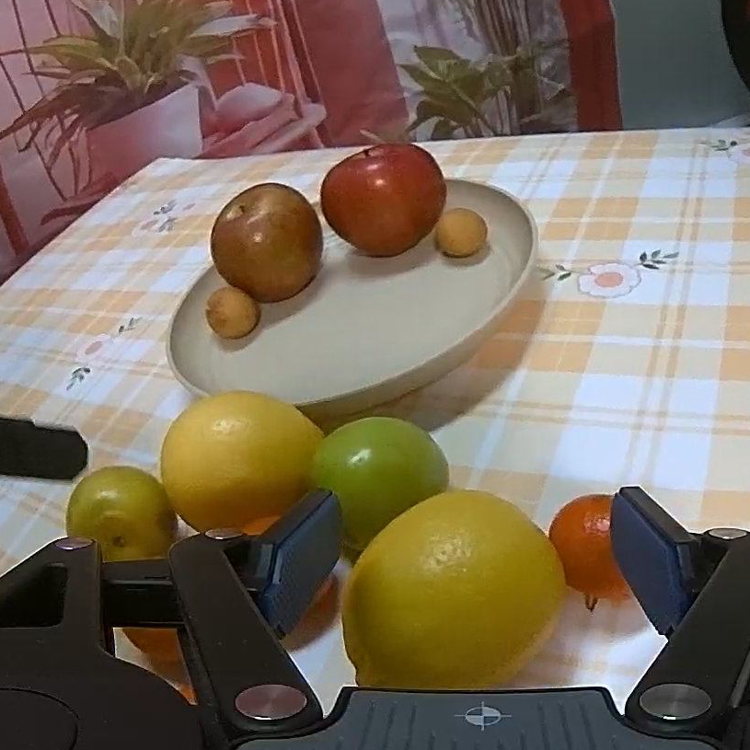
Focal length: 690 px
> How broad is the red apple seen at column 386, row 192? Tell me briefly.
The red apple seen at column 386, row 192: about 6.7 centimeters.
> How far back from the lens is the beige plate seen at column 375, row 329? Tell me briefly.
The camera is 33.6 centimeters from the beige plate seen at column 375, row 329.
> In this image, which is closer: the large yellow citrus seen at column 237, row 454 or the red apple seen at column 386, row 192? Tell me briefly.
That would be the large yellow citrus.
